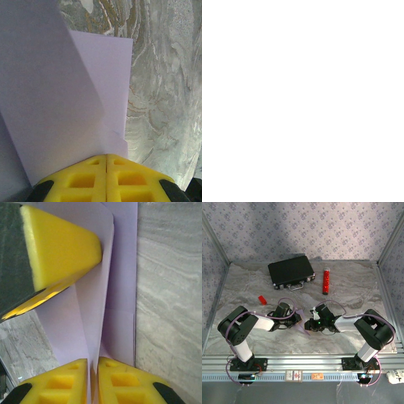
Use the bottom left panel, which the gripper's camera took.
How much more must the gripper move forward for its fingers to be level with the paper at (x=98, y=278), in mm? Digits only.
23
